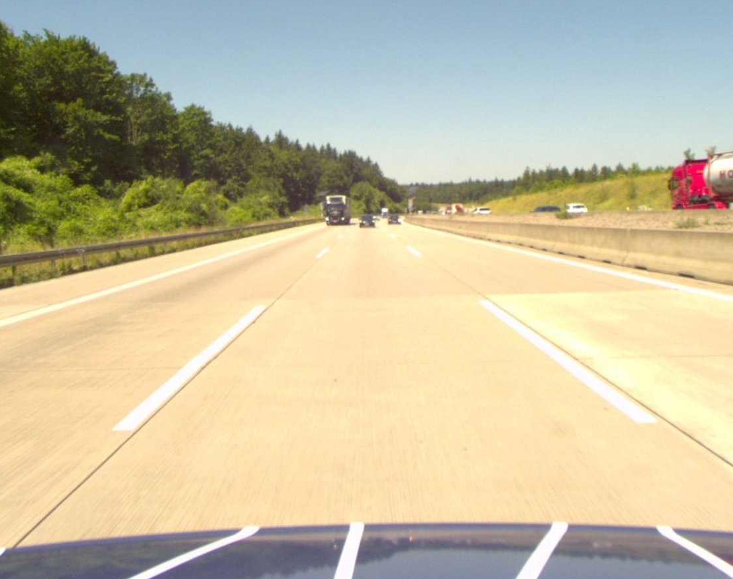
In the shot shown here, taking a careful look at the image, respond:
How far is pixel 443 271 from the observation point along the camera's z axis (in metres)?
15.9

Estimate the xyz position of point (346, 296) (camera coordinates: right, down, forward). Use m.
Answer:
(-0.42, 0.11, 12.36)

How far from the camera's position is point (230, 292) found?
13458 millimetres

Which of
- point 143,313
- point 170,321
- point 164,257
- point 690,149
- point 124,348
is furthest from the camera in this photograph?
point 690,149

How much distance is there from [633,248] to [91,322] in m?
13.0

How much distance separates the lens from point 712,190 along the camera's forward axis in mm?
36420

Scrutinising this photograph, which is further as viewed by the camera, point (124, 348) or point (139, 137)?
point (139, 137)

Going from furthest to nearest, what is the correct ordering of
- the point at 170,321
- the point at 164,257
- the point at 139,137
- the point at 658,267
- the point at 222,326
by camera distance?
the point at 139,137 > the point at 164,257 > the point at 658,267 > the point at 170,321 > the point at 222,326

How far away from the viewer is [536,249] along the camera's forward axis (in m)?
23.1

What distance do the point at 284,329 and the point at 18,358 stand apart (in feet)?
11.4

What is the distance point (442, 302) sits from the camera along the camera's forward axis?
425 inches

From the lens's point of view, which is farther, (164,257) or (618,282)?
(164,257)

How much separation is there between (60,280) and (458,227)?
32560 millimetres

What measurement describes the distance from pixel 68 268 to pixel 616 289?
48.9 ft

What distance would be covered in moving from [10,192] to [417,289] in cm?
2394

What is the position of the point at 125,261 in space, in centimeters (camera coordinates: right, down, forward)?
(-868, -105, 2140)

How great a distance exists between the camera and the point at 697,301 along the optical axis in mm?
9996

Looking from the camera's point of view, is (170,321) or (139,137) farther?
(139,137)

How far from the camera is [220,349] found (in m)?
7.98

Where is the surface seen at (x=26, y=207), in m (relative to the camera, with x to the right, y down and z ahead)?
(-16.62, -4.07, 28.68)

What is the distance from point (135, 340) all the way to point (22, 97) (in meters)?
45.7

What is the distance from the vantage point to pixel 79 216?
32712 mm

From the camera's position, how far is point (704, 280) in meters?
12.5
